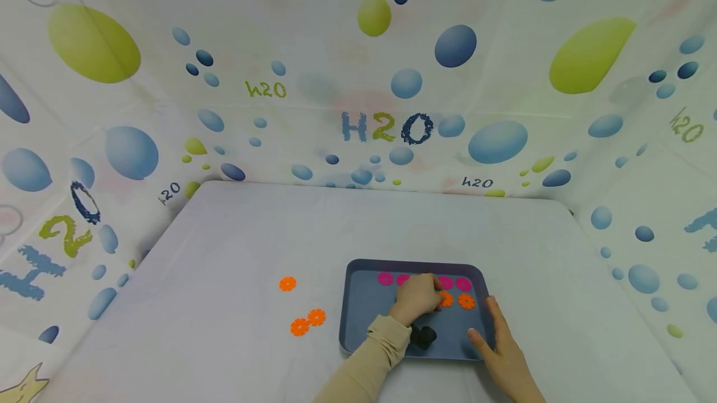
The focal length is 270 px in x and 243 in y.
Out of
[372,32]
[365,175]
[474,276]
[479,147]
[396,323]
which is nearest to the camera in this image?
[396,323]

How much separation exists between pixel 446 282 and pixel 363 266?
17.5cm

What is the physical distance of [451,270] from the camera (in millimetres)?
563

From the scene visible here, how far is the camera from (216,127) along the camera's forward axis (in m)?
0.61

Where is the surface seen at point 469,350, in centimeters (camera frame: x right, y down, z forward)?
(17.7, 28.5, 46.1)

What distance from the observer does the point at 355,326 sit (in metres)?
0.48

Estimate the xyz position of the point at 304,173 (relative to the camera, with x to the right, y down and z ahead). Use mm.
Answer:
(-165, -82, 717)

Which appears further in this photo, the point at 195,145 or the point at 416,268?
the point at 195,145

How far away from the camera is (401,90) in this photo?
521mm

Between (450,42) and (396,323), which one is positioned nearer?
(396,323)

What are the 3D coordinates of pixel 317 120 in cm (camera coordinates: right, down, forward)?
(-10.6, -19.4, 58.5)

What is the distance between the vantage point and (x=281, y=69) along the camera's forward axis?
19.70 inches

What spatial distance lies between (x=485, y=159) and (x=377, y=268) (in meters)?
0.39

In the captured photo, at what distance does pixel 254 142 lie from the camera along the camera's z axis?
0.64 metres

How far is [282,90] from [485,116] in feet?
1.37

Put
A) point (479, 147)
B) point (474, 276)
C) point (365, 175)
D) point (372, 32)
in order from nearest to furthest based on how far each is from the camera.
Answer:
point (372, 32), point (474, 276), point (479, 147), point (365, 175)

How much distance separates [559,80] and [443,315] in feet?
1.71

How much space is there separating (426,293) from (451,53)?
0.45 meters

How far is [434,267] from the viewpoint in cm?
56.4

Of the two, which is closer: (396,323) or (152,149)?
(396,323)

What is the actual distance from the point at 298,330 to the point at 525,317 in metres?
0.51

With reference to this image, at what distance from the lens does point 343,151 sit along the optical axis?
654mm

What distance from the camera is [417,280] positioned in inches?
18.57
